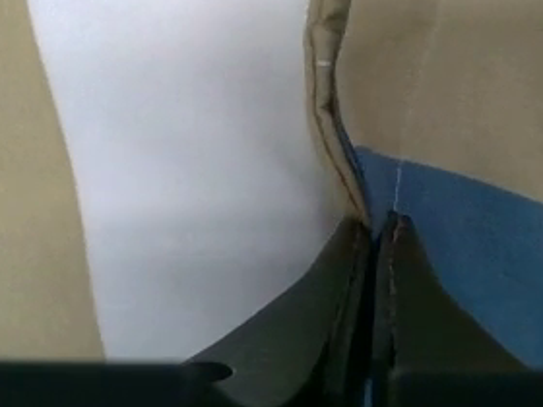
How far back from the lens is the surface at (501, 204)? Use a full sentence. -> The distance between the lens and the surface at (501, 204) is 16.5 centimeters.
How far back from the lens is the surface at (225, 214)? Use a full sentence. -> The distance between the lens and the surface at (225, 214) is 17.1 centimeters.
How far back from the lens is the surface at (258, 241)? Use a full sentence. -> The distance between the lens and the surface at (258, 241) is 17.2 centimeters.
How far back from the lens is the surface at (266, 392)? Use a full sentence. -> The distance between the lens and the surface at (266, 392) is 7.0 centimeters.
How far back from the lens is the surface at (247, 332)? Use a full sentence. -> The distance between the lens and the surface at (247, 332) is 9.3 centimeters.
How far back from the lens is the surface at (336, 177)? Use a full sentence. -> The distance between the lens and the surface at (336, 177) is 16.5 centimeters.
